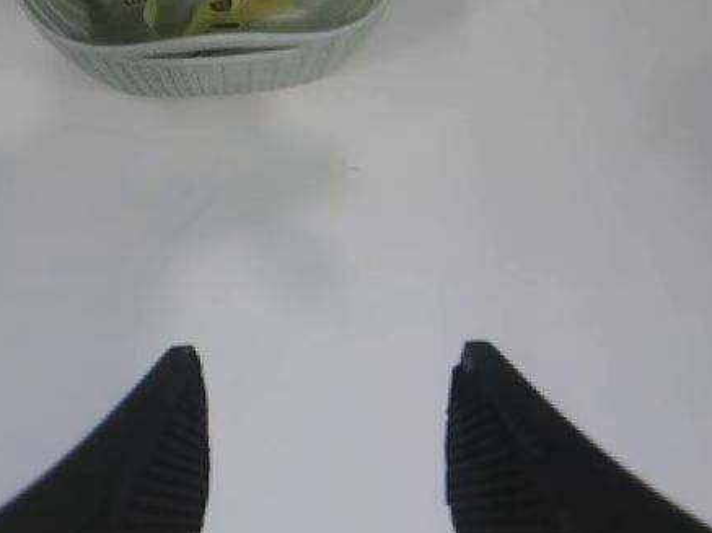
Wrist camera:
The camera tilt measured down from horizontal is 80°.
